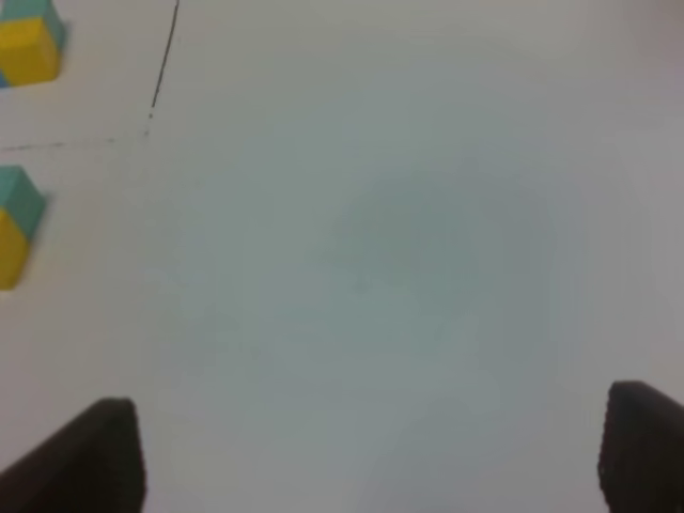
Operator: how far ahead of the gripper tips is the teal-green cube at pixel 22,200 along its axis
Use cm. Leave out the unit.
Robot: 34.0
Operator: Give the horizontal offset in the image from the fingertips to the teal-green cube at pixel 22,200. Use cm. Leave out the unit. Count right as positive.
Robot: -22.6
